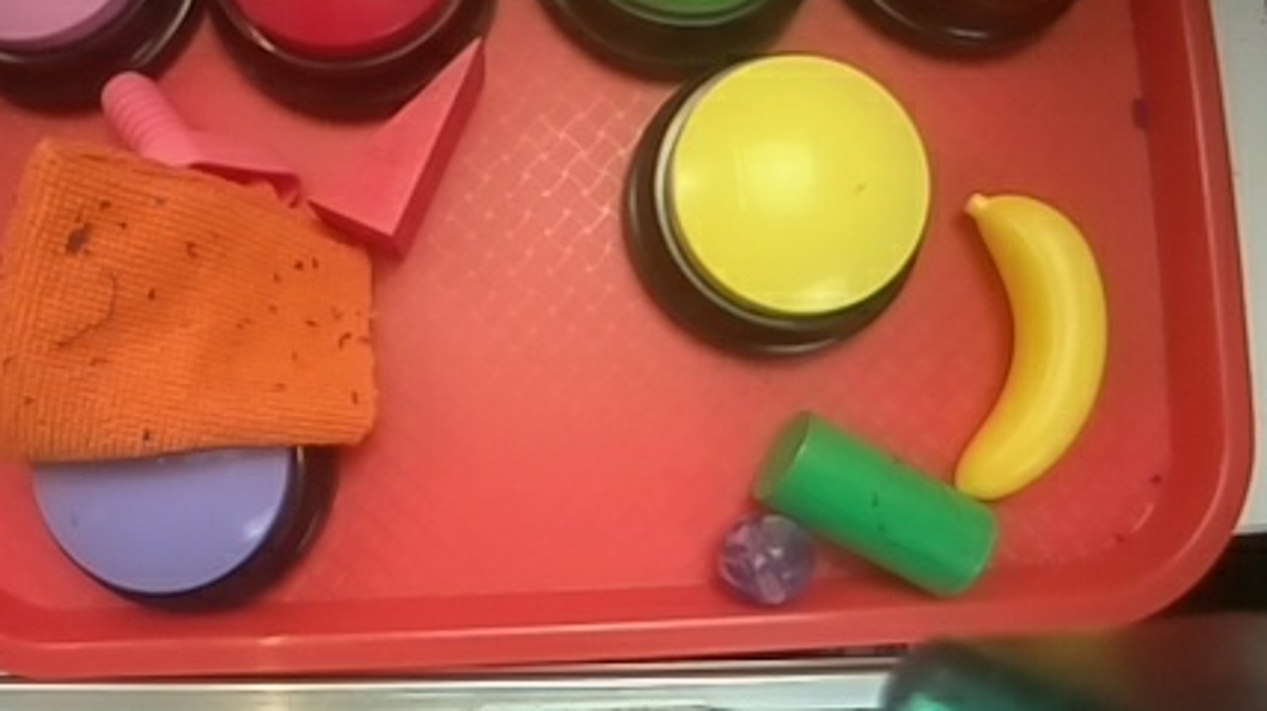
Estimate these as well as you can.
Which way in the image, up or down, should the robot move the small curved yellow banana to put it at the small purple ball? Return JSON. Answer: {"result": "down"}
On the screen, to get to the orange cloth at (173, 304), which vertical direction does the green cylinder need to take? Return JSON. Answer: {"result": "up"}
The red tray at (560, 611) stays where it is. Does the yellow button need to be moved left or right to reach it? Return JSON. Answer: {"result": "left"}
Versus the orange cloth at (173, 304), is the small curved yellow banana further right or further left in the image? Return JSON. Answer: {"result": "right"}
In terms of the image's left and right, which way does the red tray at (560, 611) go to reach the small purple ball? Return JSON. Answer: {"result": "right"}
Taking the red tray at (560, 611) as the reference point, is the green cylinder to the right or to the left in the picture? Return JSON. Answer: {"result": "right"}
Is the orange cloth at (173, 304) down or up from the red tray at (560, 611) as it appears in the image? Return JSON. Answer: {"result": "up"}
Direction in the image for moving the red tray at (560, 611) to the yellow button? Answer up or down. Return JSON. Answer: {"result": "up"}
